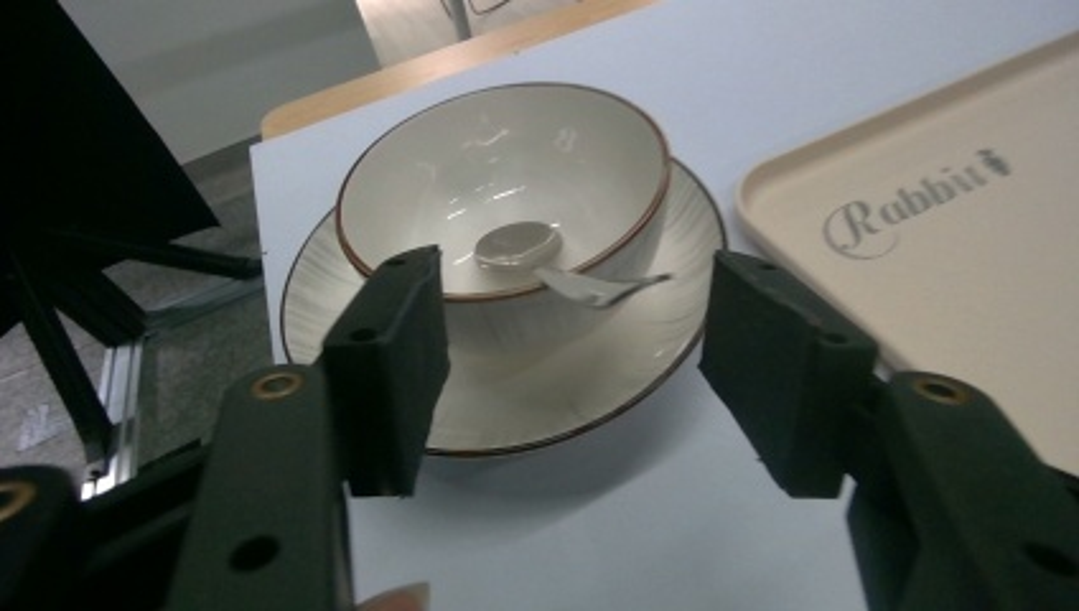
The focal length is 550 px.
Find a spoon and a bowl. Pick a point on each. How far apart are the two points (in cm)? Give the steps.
Spoon: pixel (517, 248), depth ≈ 22.6 cm
Bowl: pixel (530, 151), depth ≈ 22.8 cm
Gap across the image ≈ 4.1 cm
Depth gap = 22.8 - 22.6 = 0.2 cm
Distance = √(gap across the image² + depth gap²) = √(4.1² + 0.2²) = 4.1 cm
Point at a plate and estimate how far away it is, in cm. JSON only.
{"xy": [522, 400], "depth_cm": 19.7}
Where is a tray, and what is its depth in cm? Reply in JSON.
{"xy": [914, 210], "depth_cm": 24.3}
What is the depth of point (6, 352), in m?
1.27
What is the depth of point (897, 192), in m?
0.25
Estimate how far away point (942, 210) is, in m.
0.24
